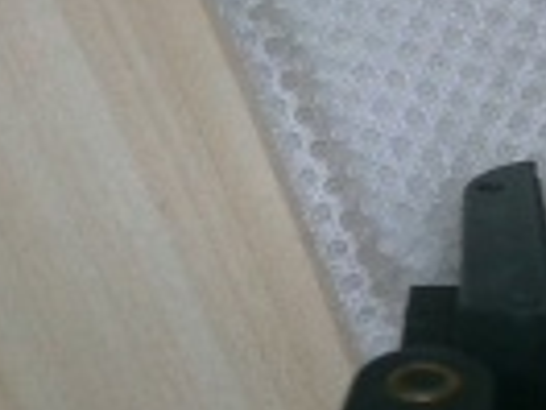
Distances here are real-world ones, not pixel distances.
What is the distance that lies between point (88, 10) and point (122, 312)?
4.3 centimetres

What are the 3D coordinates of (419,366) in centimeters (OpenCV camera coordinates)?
(1.0, 1.1, 6.3)

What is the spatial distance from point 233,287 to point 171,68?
32 millimetres

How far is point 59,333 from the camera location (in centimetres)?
12.8

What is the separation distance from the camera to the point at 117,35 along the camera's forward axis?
0.132 meters

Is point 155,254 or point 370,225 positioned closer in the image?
point 370,225

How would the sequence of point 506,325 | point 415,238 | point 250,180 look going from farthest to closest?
point 250,180, point 415,238, point 506,325

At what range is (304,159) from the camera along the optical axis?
120 millimetres

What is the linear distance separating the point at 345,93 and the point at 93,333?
0.047 meters

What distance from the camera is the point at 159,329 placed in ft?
0.409

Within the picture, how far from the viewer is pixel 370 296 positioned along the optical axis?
108mm

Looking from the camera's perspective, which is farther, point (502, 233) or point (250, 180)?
point (250, 180)

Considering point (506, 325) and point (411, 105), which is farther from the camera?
point (411, 105)

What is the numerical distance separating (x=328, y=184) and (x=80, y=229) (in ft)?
0.122

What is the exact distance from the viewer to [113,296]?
0.127 meters

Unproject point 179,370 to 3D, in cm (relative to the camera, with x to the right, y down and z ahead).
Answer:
(-1.1, 2.1, 12.3)

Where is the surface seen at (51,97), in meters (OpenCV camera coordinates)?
(-0.029, -0.015, 0.134)

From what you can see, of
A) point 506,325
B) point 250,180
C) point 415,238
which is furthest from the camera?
point 250,180

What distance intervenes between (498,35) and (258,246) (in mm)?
43

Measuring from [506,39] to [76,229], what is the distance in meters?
0.064

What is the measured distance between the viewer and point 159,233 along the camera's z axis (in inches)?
4.98

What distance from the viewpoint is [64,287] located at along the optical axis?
0.129 m

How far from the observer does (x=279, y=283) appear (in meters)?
0.121
